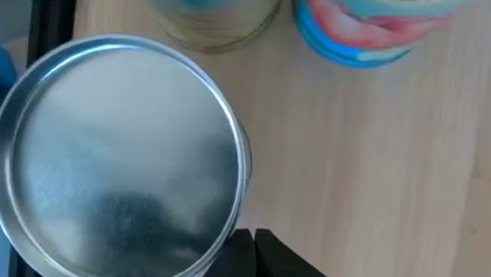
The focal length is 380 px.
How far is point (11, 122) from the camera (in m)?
0.107
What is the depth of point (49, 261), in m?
0.107
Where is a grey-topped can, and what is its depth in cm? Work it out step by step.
Position in the image: (120, 165)
Opposite edges: (6, 235), (237, 121)
Span in the image = √((237 - 6)² + (235 - 121)²) = 258 px
Actual span ≈ 7.2 cm
Depth = focal length · actual span / span in the image = 380 · 7.2 / 258 = 10.6 cm
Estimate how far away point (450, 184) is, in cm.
17.7
